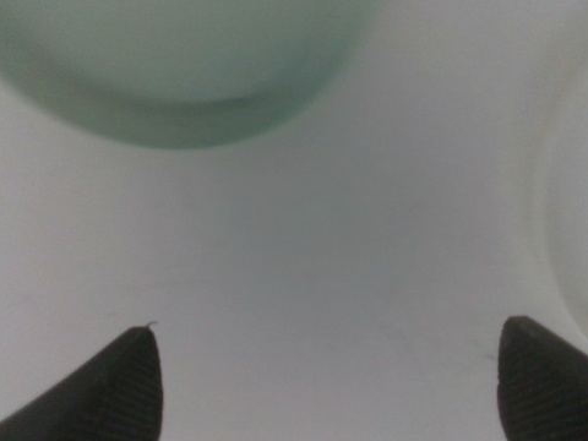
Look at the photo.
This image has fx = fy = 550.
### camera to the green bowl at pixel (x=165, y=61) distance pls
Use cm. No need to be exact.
~25cm.

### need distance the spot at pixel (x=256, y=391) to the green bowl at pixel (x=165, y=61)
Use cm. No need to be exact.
~16cm.

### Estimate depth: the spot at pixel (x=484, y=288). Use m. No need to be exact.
~0.27m.

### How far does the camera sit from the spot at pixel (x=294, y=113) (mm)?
~255mm.

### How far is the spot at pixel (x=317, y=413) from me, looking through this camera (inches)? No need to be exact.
~11in.

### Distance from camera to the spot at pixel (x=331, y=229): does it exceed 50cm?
No.

